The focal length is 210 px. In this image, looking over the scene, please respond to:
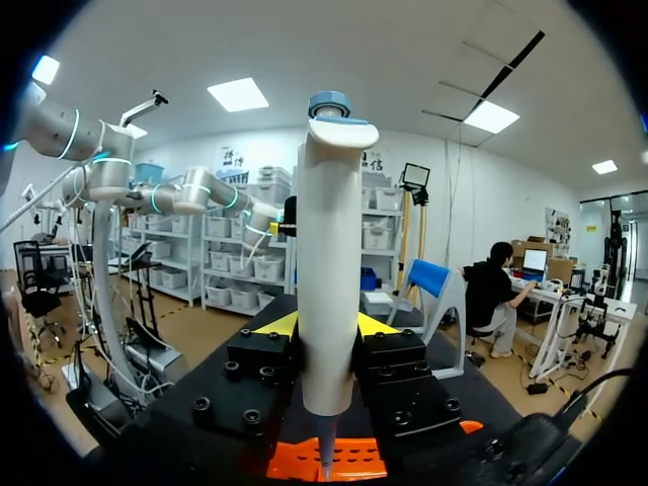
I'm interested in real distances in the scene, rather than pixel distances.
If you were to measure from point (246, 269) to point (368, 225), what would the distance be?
1.420 metres

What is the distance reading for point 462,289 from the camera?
377mm

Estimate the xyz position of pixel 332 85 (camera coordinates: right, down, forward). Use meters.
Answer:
(0.043, -1.577, 1.825)

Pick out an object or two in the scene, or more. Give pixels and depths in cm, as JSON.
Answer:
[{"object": "pipette", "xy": [329, 263], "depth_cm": 8.9}]

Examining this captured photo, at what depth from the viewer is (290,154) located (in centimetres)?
280.2

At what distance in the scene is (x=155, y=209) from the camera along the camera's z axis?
685 mm

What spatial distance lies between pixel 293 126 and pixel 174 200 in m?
2.598

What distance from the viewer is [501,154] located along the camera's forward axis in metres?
2.496

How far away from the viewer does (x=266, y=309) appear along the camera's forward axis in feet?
2.733

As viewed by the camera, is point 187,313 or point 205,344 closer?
point 205,344

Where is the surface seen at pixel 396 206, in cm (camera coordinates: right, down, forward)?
(71.4, -32.5, 215.9)

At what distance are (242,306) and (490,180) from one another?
397.3 cm

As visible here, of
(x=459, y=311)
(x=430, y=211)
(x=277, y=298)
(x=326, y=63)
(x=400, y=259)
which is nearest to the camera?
(x=459, y=311)

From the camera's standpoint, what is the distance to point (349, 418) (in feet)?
0.912

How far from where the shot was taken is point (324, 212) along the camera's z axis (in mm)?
87

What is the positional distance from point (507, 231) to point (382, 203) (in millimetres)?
2340

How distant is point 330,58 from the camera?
1.401 metres

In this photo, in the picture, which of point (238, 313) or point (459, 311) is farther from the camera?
point (238, 313)
